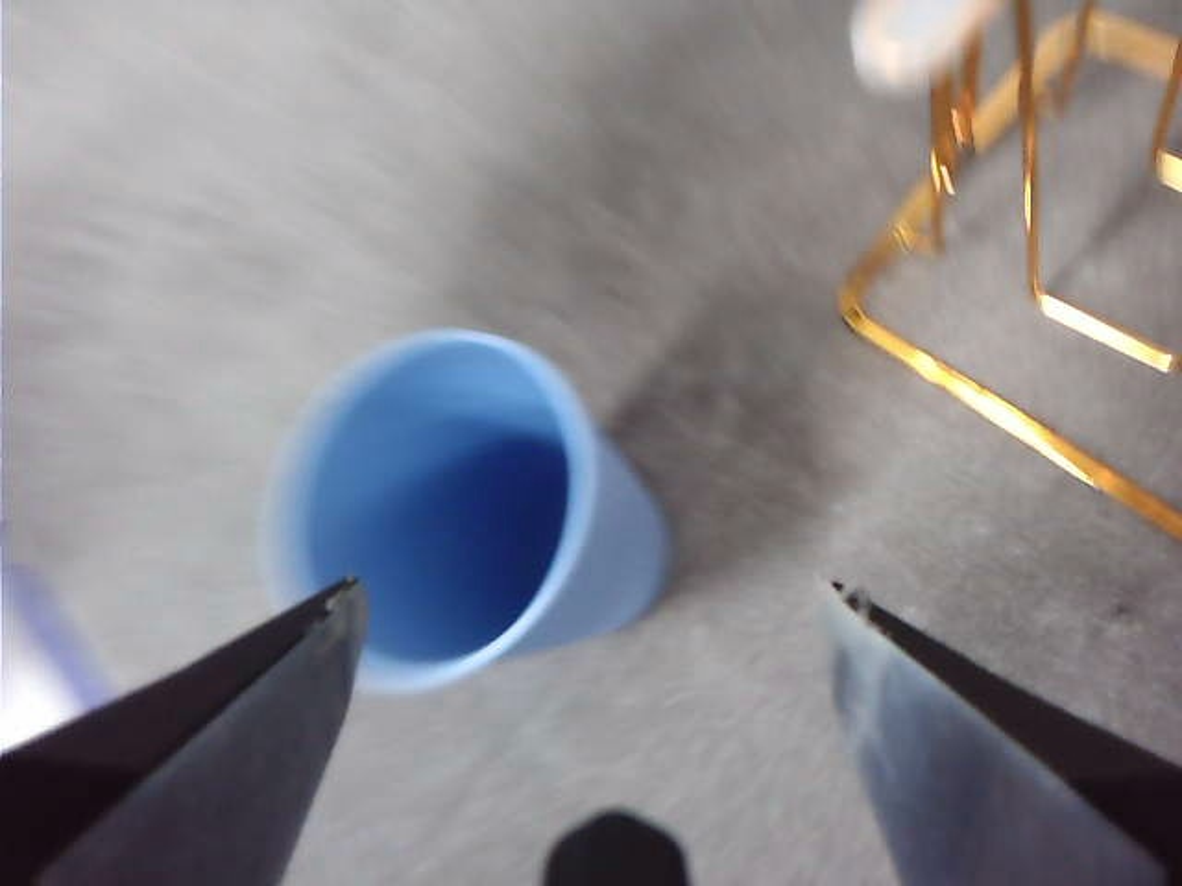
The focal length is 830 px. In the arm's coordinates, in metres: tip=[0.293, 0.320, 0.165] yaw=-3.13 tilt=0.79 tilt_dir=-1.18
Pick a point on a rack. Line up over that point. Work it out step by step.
Rack: at (998, 397)
Spot straight below the gripper: (760, 672)
Error right in the image ≈ 0.078 m
Error up in the image ≈ 0.081 m
Image right, in the arm's axes = (cos(yaw), sin(yaw)) = (cos(-3.13), sin(-3.13)) = (-1.000, -0.012)
Image up, in the arm's axes = (-sin(yaw), cos(yaw)) = (0.012, -1.000)
Move = error right × image right + error up × image up = 0.078 × (-1.000, -0.012) + 0.081 × (0.012, -1.000) = (-0.077, -0.082) m
Target = tip + move = (0.293, 0.320) + (-0.077, -0.082) = (0.216, 0.238) m
Length of the move = √((-0.077)² + (-0.082)²) = 0.112 m
Lined up before the move (within 0.02 m)? 0.112 ≥ 0.02, so no
